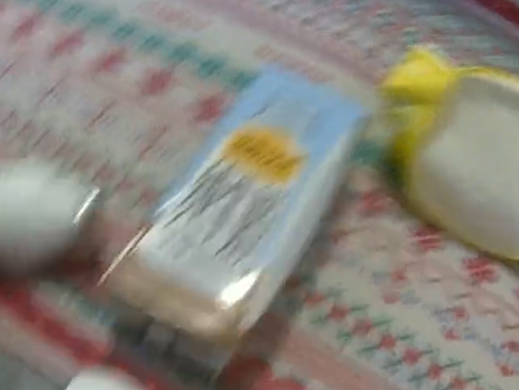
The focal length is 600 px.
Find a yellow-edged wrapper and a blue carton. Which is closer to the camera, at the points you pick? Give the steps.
Yellow-edged wrapper: at (500, 163), depth ≈ 22.4 cm
Blue carton: at (251, 196), depth ≈ 20.2 cm
Compare the depths: 20.2 < 22.4
Closer to the camera: blue carton
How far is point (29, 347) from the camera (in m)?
0.209
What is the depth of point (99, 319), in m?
0.216
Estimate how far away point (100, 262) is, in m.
0.227
